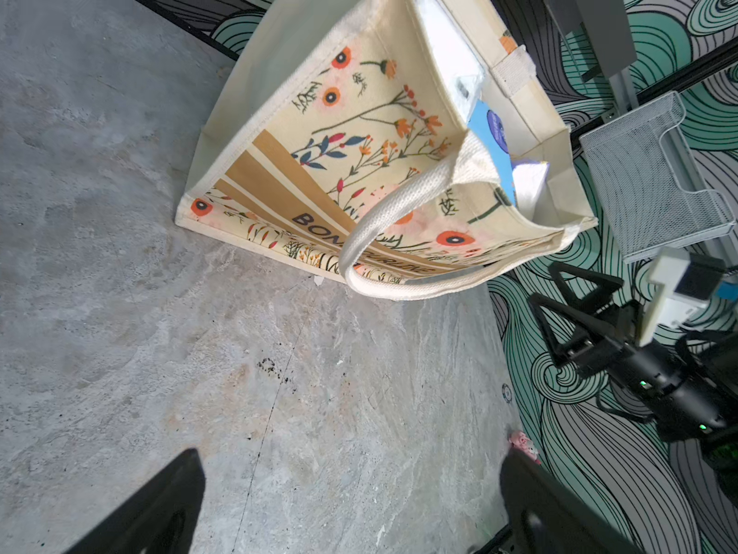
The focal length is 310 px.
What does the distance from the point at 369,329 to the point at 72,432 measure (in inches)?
13.65

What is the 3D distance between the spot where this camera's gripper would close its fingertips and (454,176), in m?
0.15

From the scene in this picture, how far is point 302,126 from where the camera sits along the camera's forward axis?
0.21m

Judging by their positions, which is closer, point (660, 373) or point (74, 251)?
point (74, 251)

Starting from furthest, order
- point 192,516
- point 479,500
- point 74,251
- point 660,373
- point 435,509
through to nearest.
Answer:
point 479,500 → point 435,509 → point 660,373 → point 74,251 → point 192,516

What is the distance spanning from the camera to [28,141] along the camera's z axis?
0.26 meters

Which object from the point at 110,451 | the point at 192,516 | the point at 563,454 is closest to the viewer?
the point at 192,516

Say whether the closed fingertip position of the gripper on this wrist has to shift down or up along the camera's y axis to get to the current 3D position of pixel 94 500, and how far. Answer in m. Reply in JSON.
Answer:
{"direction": "down", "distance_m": 0.108}

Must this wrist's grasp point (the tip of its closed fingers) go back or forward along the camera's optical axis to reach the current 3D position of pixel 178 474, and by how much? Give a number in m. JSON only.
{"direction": "back", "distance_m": 0.017}

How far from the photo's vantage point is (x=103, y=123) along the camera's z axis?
0.31m

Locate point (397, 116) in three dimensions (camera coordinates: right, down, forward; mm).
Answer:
(18, -99, 208)

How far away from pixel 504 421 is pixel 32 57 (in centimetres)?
89.1

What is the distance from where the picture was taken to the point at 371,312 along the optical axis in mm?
498

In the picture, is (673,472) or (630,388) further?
(673,472)

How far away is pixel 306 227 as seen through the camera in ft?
1.01

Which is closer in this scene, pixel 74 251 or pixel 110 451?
pixel 110 451

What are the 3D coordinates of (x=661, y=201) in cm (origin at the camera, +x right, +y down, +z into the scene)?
(57.2, -13.9, 64.5)

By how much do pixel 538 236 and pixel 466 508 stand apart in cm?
45.7

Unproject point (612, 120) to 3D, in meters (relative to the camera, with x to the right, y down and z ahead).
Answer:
(0.554, -0.334, 0.748)

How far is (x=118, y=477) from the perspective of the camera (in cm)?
23.5

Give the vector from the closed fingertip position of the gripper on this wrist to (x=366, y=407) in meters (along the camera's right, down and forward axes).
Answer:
(0.001, 0.120, 0.338)

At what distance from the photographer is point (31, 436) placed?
0.21 m

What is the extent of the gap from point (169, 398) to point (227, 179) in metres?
0.19

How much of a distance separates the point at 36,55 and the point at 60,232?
17.6 centimetres

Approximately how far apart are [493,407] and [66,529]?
67.8cm

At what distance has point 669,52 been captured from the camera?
65.0 cm

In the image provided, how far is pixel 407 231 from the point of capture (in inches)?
11.23
